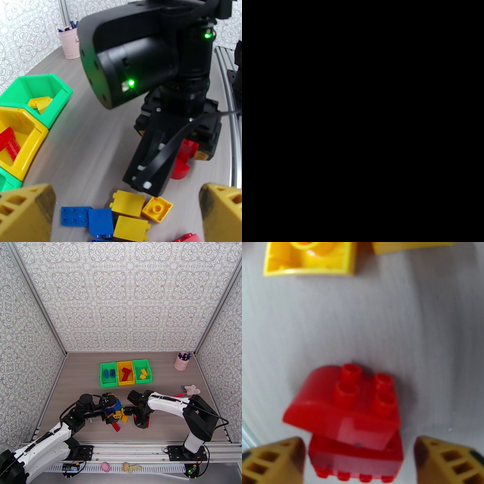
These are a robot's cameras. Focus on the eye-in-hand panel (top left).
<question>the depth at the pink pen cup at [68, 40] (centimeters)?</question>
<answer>52.6 cm</answer>
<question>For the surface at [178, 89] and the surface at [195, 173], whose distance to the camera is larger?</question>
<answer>the surface at [195, 173]</answer>
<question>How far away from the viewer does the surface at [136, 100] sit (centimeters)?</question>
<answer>37.9 cm</answer>
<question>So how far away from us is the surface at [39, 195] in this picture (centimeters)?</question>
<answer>7.5 cm</answer>
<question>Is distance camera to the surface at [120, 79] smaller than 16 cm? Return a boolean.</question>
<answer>true</answer>
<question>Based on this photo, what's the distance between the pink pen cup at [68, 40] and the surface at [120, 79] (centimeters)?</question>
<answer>53.9 cm</answer>
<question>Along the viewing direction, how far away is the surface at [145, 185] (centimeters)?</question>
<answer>15.1 cm</answer>
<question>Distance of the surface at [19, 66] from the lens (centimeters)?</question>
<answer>56.2 cm</answer>
